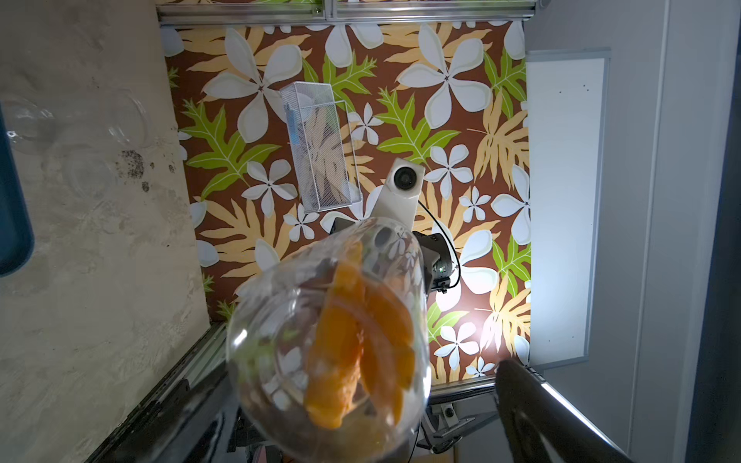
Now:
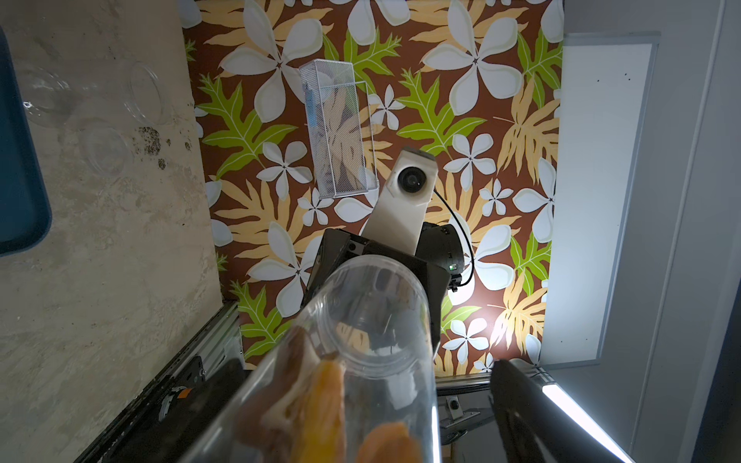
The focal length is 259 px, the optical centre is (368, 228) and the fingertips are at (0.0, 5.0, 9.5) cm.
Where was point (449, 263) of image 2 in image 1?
[438, 265]
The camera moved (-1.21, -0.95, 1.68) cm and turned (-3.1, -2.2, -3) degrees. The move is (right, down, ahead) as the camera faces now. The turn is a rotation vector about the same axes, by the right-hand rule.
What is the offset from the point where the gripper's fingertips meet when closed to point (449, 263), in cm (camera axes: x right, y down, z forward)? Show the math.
Match in image 1: (438, 265)
Lens distortion: small
Without the rotation = (438, 265) rotated by (3.1, 2.2, 3) degrees = (447, 255)
Shift in y = 255 - 263 = -8 px, too small to triangulate
Depth by eye: about 28.7 cm
Right of the camera: about 8.9 cm
Down from the camera: about 3.6 cm
Offset = (right, down, depth) - fingertips = (8.9, 3.6, 28.7) - (0.0, 5.0, 9.5) = (8.9, -1.4, 19.2) cm
Would closing now pinch that exact spot? no
